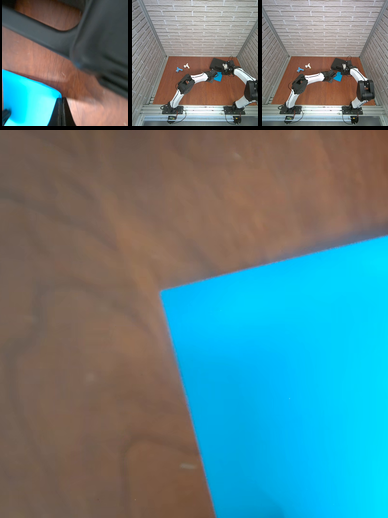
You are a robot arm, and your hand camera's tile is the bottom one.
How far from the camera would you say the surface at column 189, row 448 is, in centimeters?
Around 9.2 centimeters
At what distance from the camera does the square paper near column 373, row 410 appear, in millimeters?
Around 86 millimeters
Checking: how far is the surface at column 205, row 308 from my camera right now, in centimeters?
Around 9.5 centimeters
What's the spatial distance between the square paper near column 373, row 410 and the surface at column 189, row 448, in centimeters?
Around 5.5 centimeters
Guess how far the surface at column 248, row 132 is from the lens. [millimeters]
Around 95 millimeters
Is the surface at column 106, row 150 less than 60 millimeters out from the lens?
No
